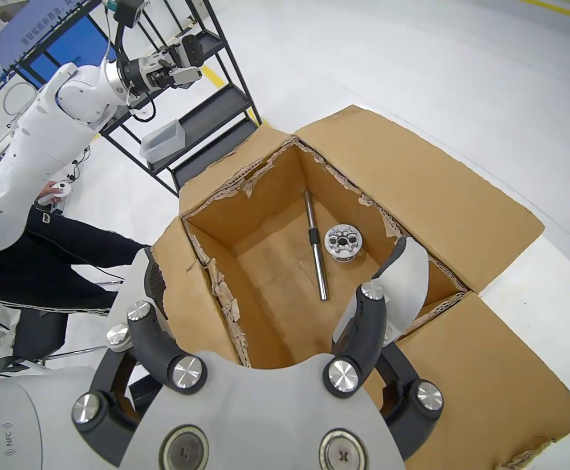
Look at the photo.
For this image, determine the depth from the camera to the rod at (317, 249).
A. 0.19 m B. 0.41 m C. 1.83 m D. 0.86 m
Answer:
B
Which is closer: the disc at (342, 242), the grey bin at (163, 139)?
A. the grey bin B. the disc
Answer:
B
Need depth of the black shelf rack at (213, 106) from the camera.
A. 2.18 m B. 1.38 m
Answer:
B
